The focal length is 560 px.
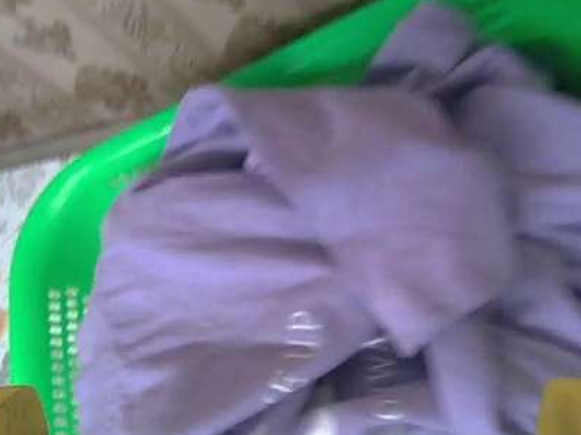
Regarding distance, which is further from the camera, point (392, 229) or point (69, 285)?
point (69, 285)

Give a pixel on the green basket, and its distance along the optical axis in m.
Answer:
[74,209], 0.344 m

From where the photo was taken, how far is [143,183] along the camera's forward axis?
0.273 meters

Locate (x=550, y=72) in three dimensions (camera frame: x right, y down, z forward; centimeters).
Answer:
(13.2, -7.4, 28.4)

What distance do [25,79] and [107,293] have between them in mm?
274

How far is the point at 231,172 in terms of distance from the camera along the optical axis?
0.256 meters

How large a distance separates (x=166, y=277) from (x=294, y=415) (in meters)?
0.082

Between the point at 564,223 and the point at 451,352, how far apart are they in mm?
78

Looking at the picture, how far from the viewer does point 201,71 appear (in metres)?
0.432

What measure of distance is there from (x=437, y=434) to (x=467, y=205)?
81 mm

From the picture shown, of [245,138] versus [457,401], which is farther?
[245,138]

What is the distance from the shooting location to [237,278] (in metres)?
0.224

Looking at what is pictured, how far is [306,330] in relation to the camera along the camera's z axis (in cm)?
20.4

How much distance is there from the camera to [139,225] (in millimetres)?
254

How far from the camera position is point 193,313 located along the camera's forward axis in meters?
0.226

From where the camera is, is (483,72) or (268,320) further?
(483,72)

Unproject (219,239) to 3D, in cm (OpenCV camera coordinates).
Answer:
(-2.9, 0.9, 23.5)

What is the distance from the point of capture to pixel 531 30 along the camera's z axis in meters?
0.283
